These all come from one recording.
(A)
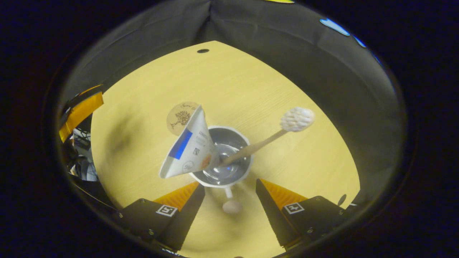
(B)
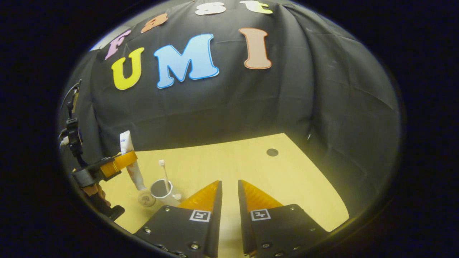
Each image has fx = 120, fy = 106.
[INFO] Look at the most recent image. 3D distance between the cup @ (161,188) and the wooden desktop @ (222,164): 262mm
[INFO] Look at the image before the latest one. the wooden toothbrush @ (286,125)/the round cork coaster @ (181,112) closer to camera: the wooden toothbrush
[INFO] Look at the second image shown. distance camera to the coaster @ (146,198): 273mm
